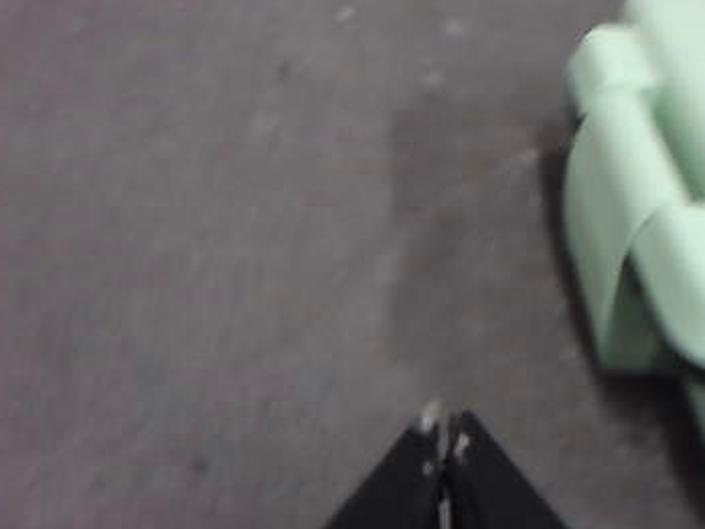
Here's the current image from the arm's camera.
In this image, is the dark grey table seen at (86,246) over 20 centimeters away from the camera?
yes
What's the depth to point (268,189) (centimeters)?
37.4 centimeters
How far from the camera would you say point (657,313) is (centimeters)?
24.5 centimeters
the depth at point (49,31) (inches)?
17.9 inches
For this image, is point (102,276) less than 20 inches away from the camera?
yes
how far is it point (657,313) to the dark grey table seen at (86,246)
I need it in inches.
7.8 inches
